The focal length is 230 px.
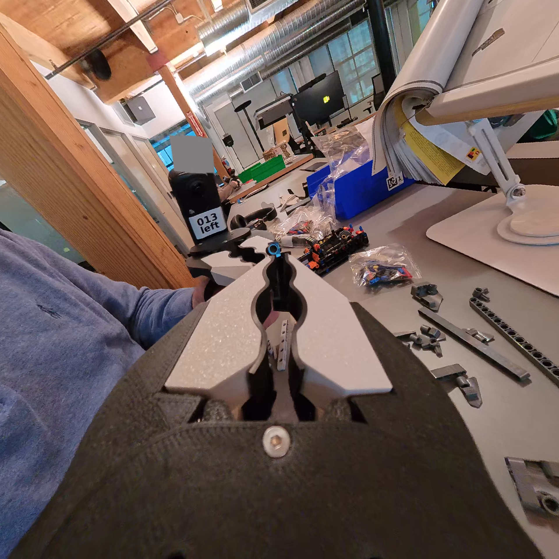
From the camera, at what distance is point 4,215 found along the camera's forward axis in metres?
2.562

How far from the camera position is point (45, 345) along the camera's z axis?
23.8cm

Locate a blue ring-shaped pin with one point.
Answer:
[273, 249]

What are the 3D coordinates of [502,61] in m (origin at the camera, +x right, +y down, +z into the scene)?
(0.210, -0.206, 0.221)

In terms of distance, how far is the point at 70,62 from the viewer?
3025 millimetres

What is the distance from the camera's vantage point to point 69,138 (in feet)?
1.971

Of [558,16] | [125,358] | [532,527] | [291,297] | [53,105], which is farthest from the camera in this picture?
[53,105]

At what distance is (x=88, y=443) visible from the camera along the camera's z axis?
0.171 ft

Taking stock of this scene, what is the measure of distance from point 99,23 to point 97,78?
850mm

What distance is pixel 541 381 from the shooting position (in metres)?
0.175

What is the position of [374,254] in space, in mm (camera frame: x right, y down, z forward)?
(159, -41, 393)

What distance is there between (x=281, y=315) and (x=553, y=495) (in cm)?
30.3

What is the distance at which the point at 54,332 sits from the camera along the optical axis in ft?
0.833

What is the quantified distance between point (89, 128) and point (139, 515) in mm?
5090

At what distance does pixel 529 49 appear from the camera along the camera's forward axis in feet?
0.656

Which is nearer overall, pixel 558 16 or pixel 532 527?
pixel 532 527

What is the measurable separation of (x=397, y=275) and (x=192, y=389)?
31.8cm

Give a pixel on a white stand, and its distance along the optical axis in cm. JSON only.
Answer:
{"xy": [423, 121], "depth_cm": 32.8}

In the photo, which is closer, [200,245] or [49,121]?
[200,245]

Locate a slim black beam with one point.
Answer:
(279, 284)

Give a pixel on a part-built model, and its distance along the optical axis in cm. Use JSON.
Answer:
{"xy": [335, 245], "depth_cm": 43.6}
